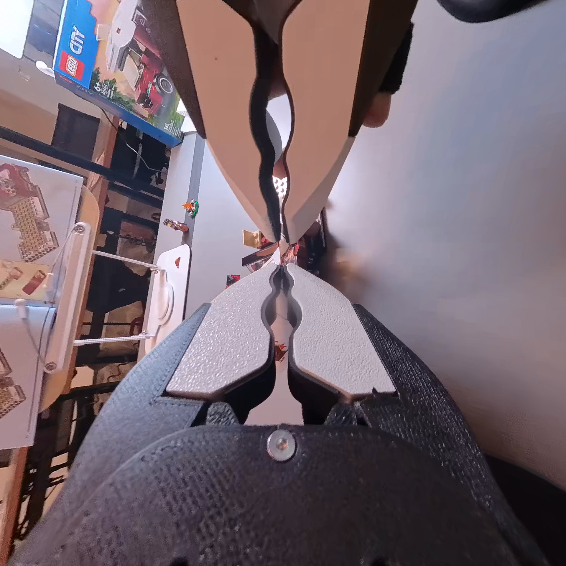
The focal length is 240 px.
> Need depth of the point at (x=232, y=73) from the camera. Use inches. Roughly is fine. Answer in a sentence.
The distance from the camera to the point at (x=232, y=73) is 3 inches.
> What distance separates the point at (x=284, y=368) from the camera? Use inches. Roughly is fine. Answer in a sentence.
From the lens, the point at (x=284, y=368) is about 10 inches away.
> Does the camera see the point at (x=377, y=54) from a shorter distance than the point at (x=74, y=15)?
Yes.
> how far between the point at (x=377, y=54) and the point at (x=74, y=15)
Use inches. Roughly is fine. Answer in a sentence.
As the crow flies, the point at (x=377, y=54) to the point at (x=74, y=15) is 25 inches.
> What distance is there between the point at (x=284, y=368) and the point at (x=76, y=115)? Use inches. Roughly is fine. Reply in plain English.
Straight-line distance, the point at (x=284, y=368) to the point at (x=76, y=115): 108 inches.
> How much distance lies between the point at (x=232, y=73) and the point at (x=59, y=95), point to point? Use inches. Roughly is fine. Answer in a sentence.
The estimated distance from the point at (x=59, y=95) to the point at (x=232, y=73) is 206 inches.
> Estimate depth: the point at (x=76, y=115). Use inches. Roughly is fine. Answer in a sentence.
The point at (x=76, y=115) lies at roughly 75 inches from the camera.
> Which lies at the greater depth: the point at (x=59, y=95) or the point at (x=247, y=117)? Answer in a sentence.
Seen from the camera, of the point at (x=59, y=95) and the point at (x=247, y=117) the further one is the point at (x=59, y=95).
